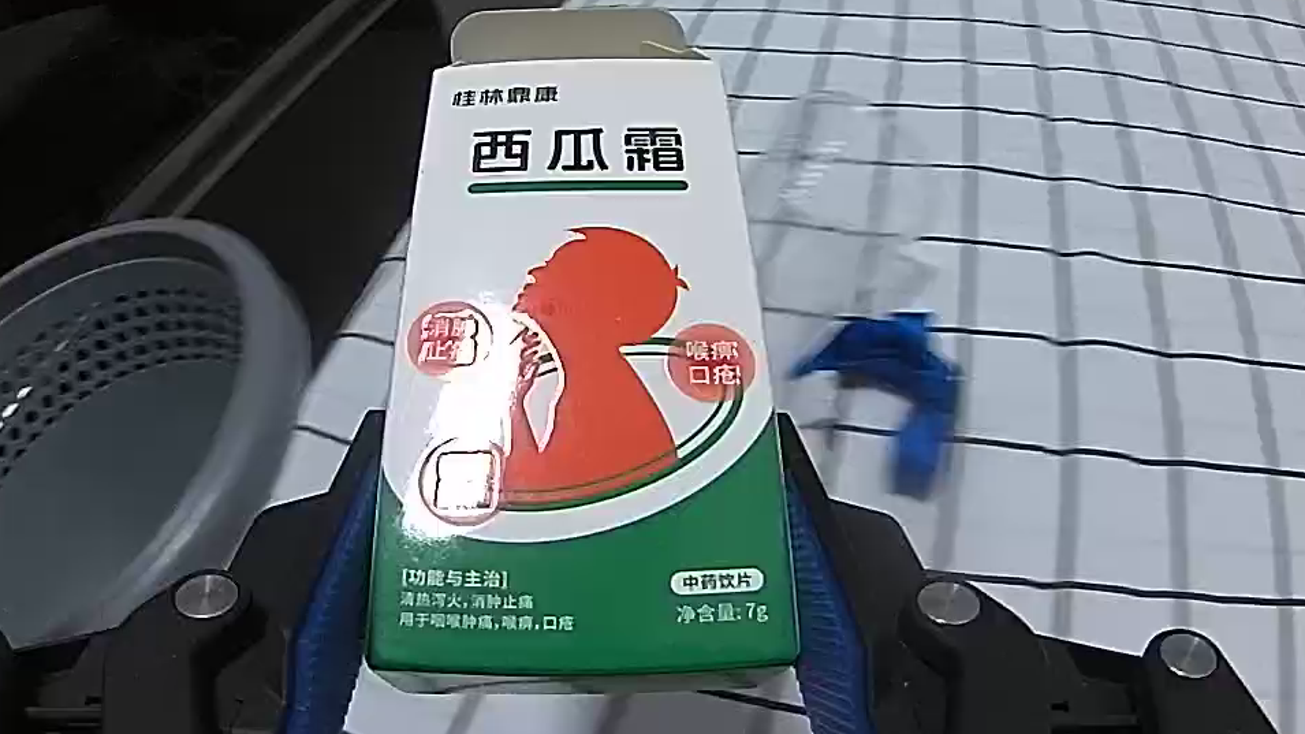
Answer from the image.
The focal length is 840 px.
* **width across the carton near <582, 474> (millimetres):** 48
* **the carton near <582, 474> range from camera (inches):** 3.9
